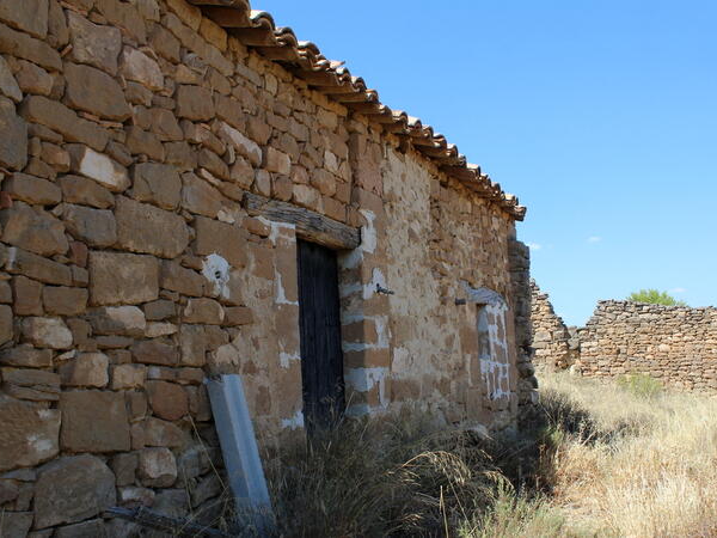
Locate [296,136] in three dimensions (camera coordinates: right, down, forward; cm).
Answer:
(-42, -90, 529)

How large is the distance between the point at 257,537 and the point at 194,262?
4.72 feet

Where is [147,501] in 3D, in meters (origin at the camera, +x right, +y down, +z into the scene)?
(-0.98, 1.08, 3.62)

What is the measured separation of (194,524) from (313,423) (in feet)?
5.47

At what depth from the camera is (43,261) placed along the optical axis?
10.7 ft

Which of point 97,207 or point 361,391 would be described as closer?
point 97,207

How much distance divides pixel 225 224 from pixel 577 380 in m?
13.2

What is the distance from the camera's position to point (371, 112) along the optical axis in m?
6.12

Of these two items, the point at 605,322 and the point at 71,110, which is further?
the point at 605,322

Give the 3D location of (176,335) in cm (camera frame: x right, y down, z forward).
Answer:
(-93, 34, 395)

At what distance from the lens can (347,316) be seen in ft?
19.1

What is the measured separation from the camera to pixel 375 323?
5.93 m

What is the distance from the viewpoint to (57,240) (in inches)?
131

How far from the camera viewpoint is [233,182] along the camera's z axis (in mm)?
4537

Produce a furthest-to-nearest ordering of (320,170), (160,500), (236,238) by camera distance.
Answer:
(320,170), (236,238), (160,500)

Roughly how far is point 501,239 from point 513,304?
88 cm

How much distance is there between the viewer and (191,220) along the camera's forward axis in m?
4.16

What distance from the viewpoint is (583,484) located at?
6.09 metres

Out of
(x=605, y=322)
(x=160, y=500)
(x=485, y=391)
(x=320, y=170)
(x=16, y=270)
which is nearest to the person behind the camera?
(x=16, y=270)

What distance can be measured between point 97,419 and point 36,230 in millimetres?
867

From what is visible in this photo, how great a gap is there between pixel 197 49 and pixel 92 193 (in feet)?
4.14

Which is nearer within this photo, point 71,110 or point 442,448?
point 71,110

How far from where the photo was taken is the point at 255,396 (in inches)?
177
